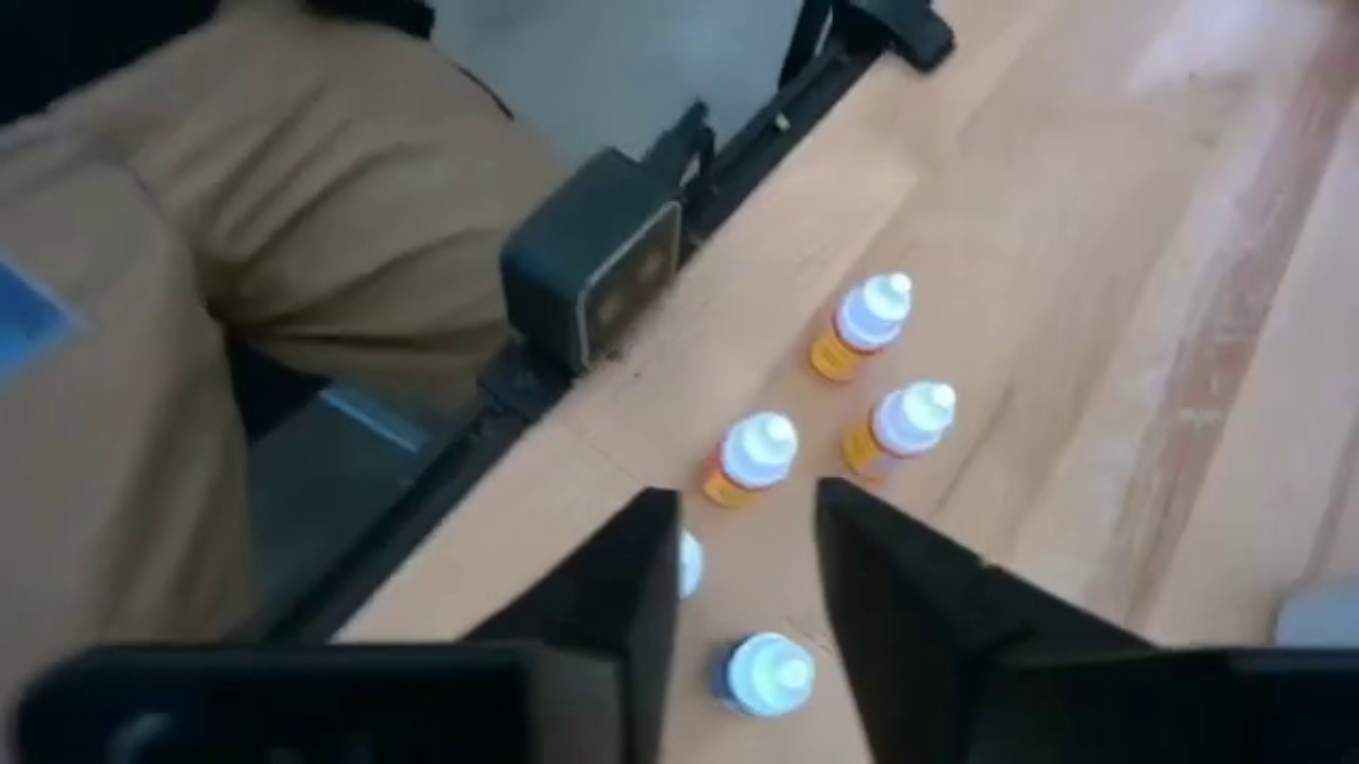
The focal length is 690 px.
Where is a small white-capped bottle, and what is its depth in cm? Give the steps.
Position in the image: (875, 306)
Edges: (840, 308), (890, 343)
Span in the image = sqrt((890 - 840)^2 + (343 - 308)^2) = 61 px
True span ≈ 1.8 cm
Depth = focal length * true span / span in the image = 690 * 1.8 / 61 = 20.4 cm
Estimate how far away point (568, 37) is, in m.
1.343
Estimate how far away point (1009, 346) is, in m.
0.239
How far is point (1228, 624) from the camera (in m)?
0.213
